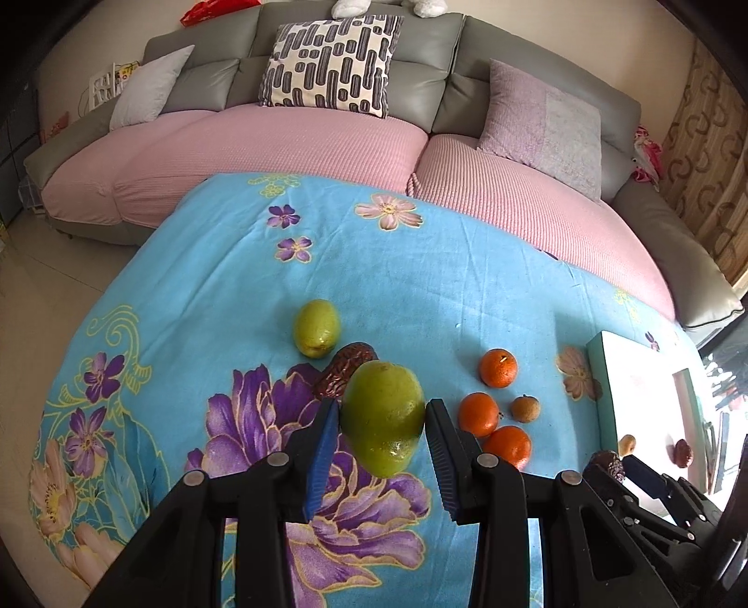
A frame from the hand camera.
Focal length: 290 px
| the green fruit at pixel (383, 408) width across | 1.4 inches |
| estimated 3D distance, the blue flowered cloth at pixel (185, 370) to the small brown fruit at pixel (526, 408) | 11.2 inches |
